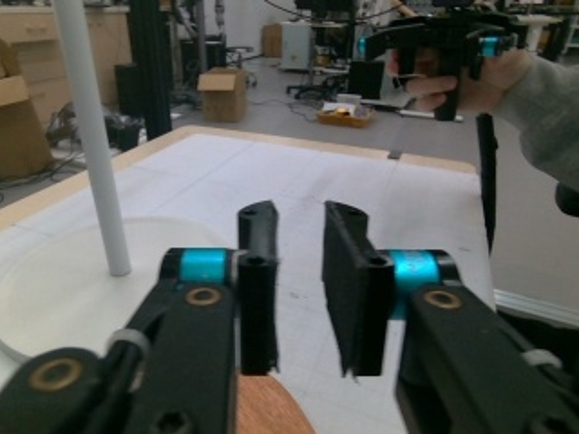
closer one? the spot at column 449, row 268 / the spot at column 33, row 207 spot at column 449, row 268
Compute the depth of the spot at column 29, row 125 in camera coordinates. Use m. Digits only. 2.01
Give an estimate of the distance between the spot at column 406, row 228 and the spot at column 29, row 125. Use m. Digits only. 2.24
What's the depth to the spot at column 11, row 98, in m? Digits only. 1.82
